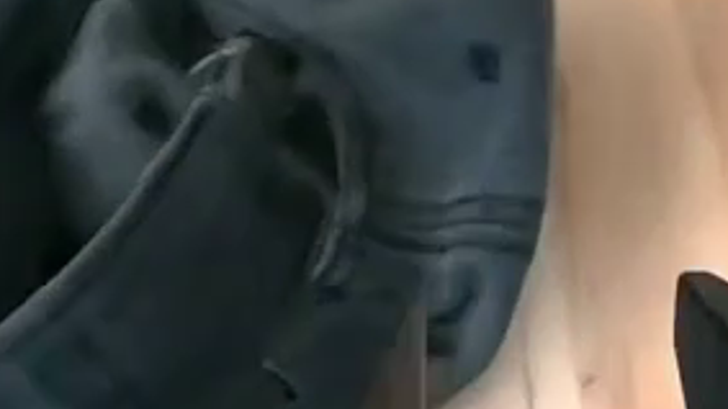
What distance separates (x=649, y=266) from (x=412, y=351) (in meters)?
0.113

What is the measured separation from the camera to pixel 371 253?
0.165 metres

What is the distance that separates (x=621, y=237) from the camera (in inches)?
7.39

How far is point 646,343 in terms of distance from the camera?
178mm

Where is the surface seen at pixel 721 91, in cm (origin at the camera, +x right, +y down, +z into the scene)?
(8.9, -2.8, 19.7)

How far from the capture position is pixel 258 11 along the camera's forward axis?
17.2cm

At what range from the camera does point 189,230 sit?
145 mm

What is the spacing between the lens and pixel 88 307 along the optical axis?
136mm

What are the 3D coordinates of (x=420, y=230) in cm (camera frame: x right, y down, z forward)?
(1.1, 0.5, 16.5)

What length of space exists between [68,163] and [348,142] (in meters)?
0.054

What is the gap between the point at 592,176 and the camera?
0.194m

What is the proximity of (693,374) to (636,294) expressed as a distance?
91 mm

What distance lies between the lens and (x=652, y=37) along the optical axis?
205 millimetres

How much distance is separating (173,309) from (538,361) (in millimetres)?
80

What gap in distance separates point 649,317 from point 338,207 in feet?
0.243

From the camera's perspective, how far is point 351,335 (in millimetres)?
85

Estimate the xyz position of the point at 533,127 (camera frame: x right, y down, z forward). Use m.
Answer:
(0.033, -0.015, 0.160)
